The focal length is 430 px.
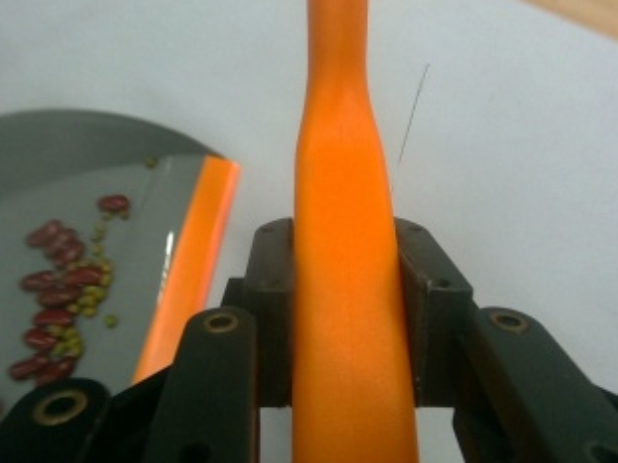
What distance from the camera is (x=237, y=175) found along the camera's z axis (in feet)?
0.693

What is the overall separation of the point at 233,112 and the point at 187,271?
0.100m

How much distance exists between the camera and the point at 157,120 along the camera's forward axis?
23.3cm

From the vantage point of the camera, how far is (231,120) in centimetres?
23.1

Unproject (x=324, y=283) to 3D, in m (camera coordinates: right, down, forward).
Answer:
(0.003, 0.010, 0.086)

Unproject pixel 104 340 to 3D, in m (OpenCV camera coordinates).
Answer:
(-0.082, 0.044, 0.170)

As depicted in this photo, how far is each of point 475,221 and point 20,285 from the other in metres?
0.202

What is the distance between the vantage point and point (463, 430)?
0.073 meters

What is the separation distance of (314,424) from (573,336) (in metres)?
0.138

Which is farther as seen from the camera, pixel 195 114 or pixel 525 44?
pixel 525 44

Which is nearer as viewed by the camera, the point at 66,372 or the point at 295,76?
the point at 66,372

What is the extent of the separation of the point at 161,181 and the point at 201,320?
0.507ft

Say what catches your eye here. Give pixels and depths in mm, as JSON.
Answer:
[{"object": "brush", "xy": [346, 239], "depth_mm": 91}]

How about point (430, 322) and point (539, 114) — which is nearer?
point (430, 322)

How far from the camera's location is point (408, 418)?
7.5cm

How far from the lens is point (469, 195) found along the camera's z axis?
0.666 ft

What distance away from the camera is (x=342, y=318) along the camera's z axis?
0.082m

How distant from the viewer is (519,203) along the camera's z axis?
0.657 ft
